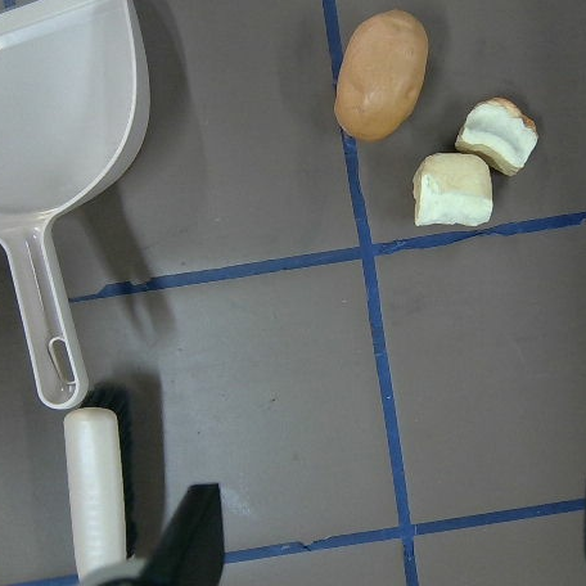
Tool tip moves 20 inches along its heading. Still short of the dustpan handle @ (59, 370) afterwards? No
Tool tip moves 6 inches along its heading. Still short of the brush handle @ (90, 428) afterwards? Yes
In order to align with the dustpan handle @ (59, 370), should the arm translate left or right? Left
